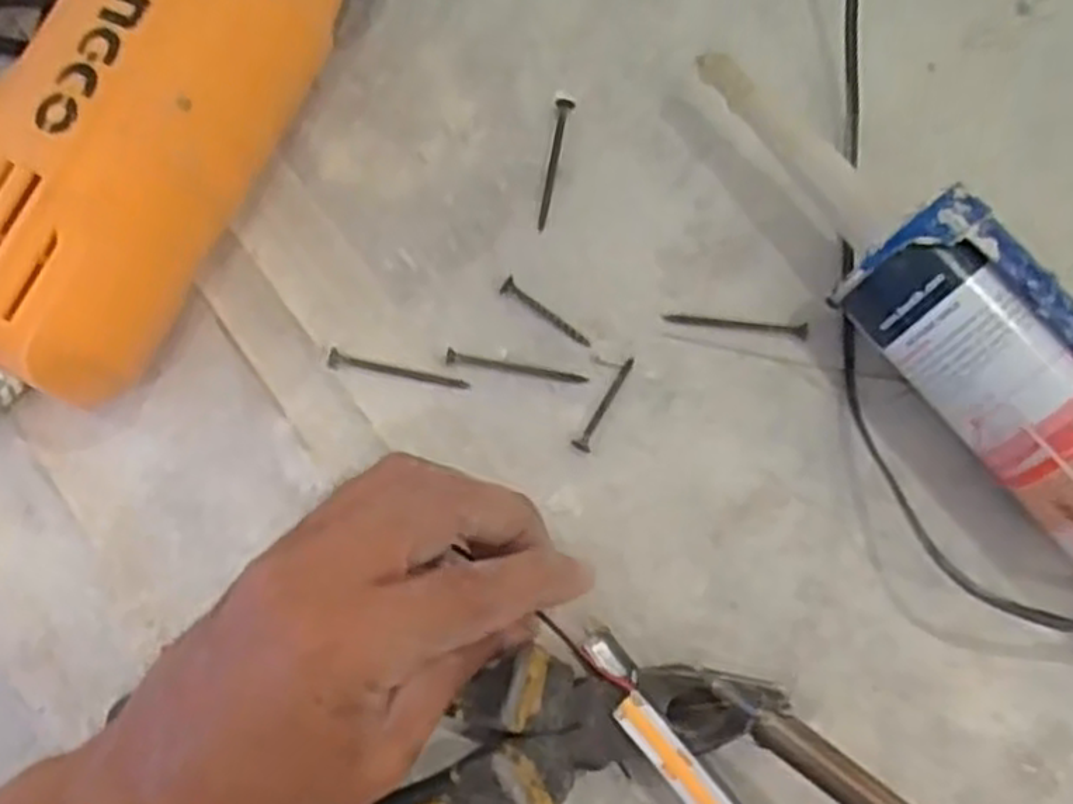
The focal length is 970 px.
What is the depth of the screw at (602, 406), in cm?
32.6
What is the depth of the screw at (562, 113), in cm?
34.3
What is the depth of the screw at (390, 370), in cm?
32.8
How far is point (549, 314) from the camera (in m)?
0.329
